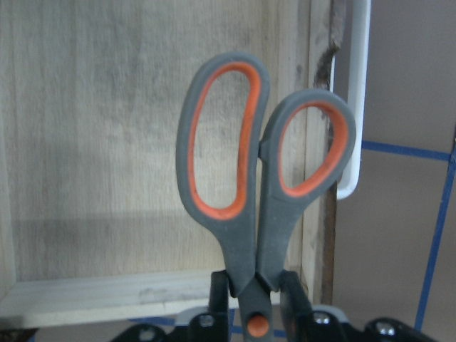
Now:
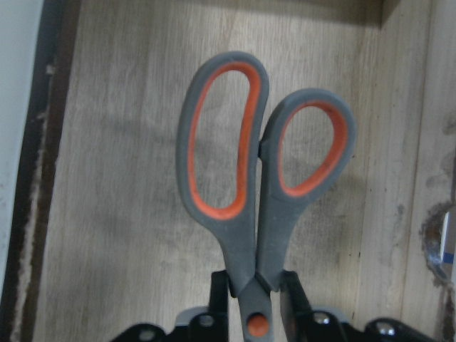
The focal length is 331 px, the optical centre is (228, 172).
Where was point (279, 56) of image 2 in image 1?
out of view
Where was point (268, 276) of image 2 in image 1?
moved
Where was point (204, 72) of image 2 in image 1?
moved
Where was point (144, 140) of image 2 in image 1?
[81, 26]
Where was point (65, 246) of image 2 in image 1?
[19, 126]
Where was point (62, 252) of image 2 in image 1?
[17, 131]
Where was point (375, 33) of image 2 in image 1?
out of view
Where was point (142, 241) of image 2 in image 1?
[88, 118]
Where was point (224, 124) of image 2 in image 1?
[151, 11]
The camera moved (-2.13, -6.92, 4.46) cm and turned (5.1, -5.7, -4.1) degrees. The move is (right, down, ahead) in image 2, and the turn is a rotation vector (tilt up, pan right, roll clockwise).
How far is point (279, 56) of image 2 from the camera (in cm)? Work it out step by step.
Match in image 1: out of view, so can't triangulate
Depth ≈ 21.6 cm
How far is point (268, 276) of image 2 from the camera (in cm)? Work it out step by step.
Match in image 1: it moved, so can't triangulate
Depth ≈ 15.0 cm
